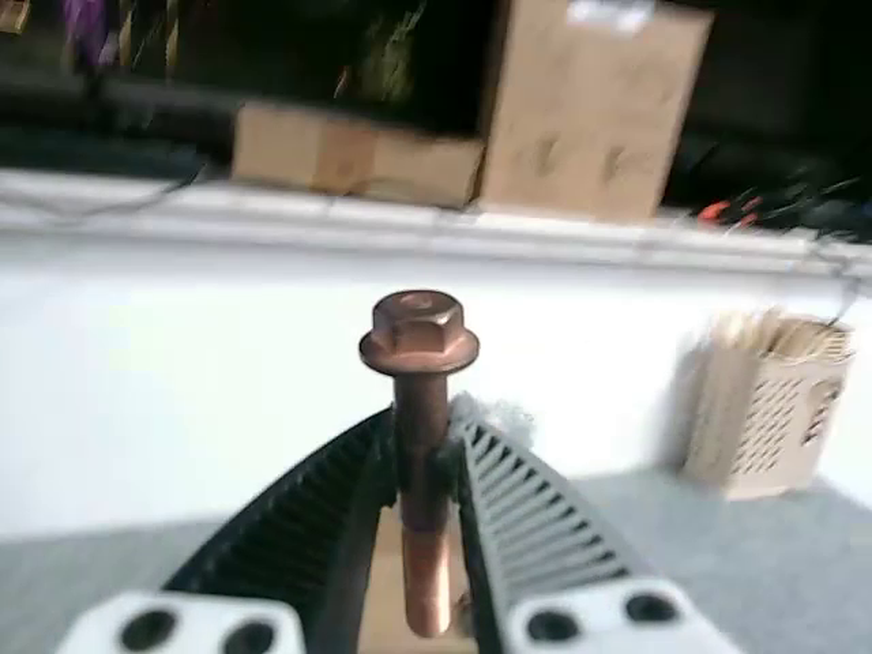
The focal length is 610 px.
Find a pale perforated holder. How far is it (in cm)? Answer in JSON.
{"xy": [766, 406], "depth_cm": 59.8}
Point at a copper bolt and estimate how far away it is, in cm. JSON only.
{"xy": [420, 410], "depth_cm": 11.7}
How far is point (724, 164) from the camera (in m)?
0.644
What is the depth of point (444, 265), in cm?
51.8
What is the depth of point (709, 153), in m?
0.638
